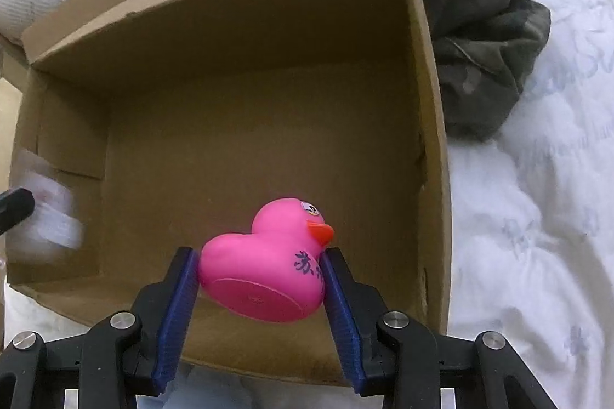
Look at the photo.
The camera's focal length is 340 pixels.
Input: Pretend the robot grabs the open box at <427, 98> and brings it to the pink duck. Does the gripper carry it left or right in the frame?
a) left
b) right
Output: a
Input: Does the pink duck have a width larger than 0.024 metres?
a) Yes
b) No
Output: a
Input: Select down or up: on screen, which way is the open box at <427, 98> from the pink duck?
a) down
b) up
Output: b
